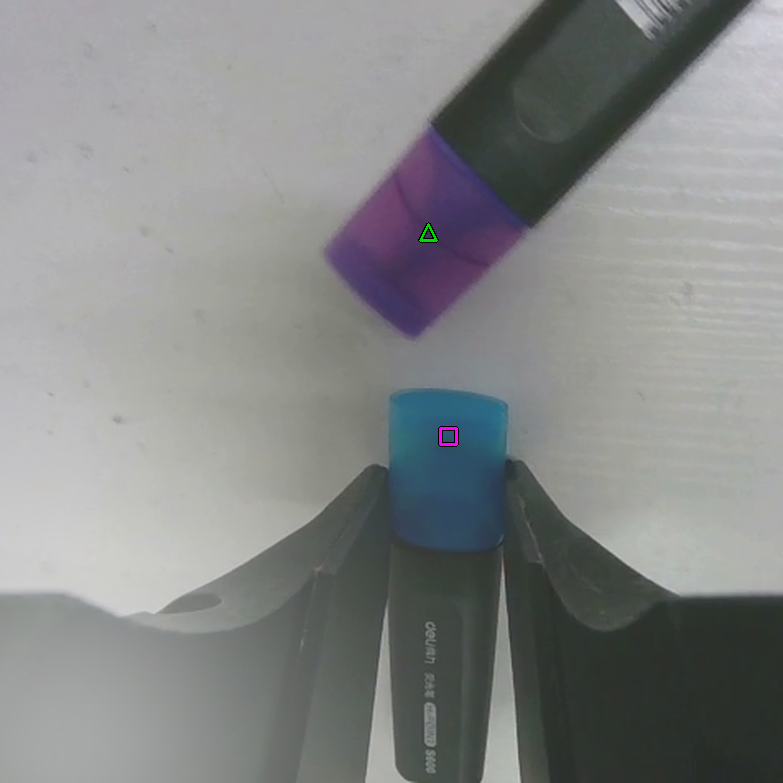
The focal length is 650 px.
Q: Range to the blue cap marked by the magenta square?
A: 0.130m.
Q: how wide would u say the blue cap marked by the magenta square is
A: 0.024m.
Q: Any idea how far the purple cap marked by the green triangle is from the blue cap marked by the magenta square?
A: 0.040m.
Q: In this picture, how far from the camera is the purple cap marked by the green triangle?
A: 0.118m.
